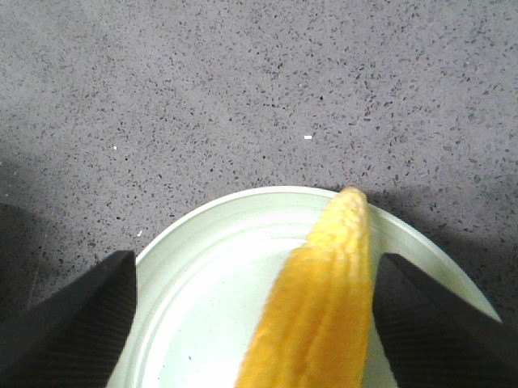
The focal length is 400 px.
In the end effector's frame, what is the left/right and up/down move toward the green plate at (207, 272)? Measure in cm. Left: 2.7 centimetres, down: 5.4 centimetres
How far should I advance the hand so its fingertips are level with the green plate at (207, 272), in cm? About 8.6 centimetres
